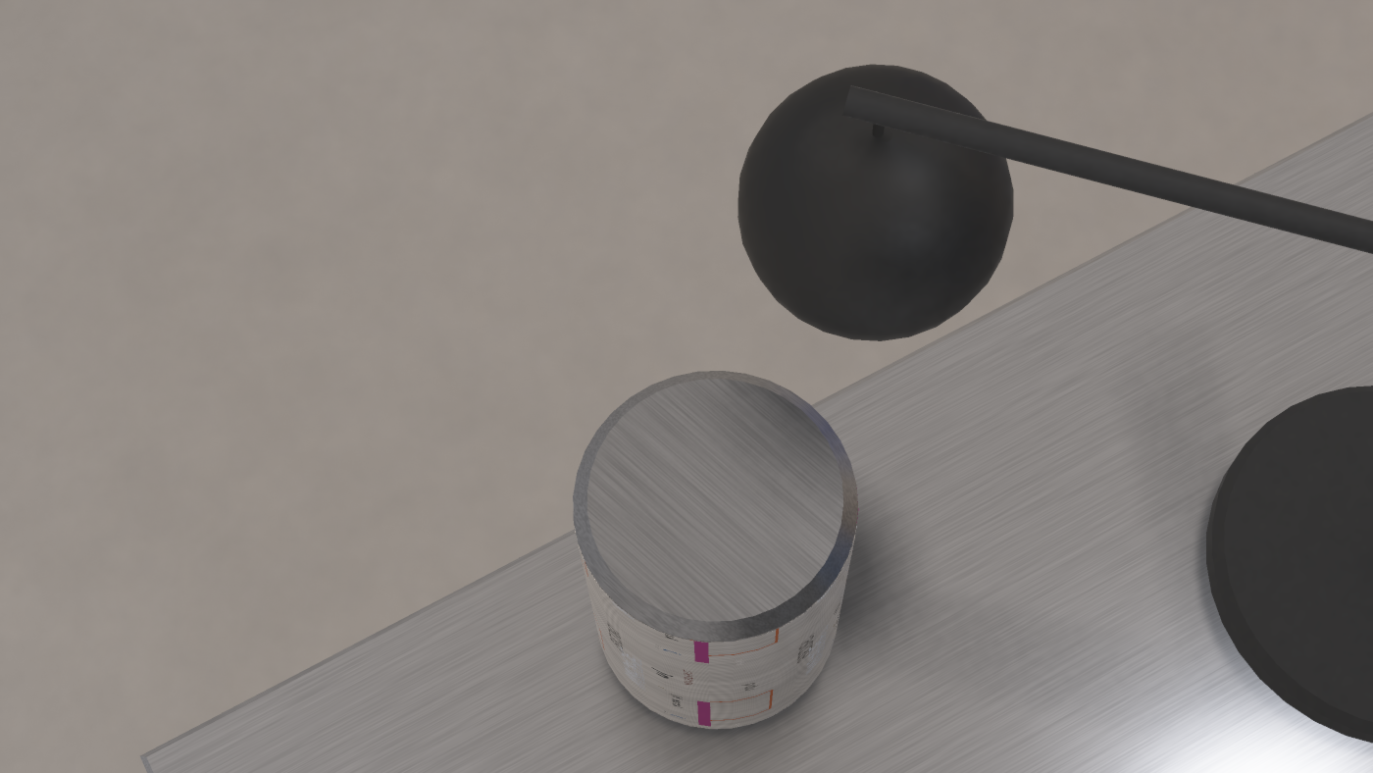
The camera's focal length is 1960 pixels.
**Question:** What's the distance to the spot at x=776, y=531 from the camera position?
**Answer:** 50 centimetres

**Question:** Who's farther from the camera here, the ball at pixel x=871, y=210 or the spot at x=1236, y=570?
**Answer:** the spot at x=1236, y=570

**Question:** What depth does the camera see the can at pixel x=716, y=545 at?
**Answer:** 50 centimetres

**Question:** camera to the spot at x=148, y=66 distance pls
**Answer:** 153 centimetres

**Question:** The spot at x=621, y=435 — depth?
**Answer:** 51 centimetres

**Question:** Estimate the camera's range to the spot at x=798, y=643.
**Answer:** 52 centimetres

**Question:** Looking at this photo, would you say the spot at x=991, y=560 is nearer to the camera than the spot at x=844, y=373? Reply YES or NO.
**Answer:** YES

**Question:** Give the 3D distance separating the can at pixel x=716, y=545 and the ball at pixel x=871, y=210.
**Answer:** 10 centimetres

